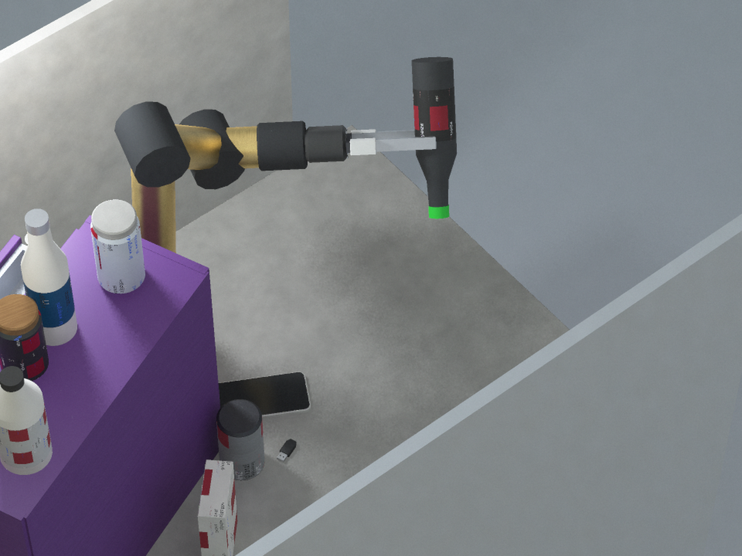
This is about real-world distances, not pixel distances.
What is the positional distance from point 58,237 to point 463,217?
1061 millimetres

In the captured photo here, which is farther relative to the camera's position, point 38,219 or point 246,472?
point 246,472

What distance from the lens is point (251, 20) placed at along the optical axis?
13.180 feet

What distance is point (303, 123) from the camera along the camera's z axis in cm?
359.9

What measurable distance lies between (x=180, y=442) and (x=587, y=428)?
0.612 metres

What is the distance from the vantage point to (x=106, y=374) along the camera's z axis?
10.661ft

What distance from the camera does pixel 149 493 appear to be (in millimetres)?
3482

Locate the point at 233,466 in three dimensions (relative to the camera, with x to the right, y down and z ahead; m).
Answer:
(-0.193, 0.264, 3.485)

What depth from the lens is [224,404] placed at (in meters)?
3.587

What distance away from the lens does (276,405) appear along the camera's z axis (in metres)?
3.720

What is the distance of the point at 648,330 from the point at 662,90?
6.400ft

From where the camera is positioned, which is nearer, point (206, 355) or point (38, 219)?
point (38, 219)

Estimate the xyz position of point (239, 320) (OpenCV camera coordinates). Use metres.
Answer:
(-0.203, 0.066, 3.826)

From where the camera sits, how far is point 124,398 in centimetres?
325.6

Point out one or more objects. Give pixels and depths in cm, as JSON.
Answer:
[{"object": "bottle", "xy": [436, 124], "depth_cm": 357.4}]

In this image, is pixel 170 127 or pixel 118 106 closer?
pixel 170 127

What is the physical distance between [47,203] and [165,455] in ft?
2.158

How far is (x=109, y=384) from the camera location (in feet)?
10.626
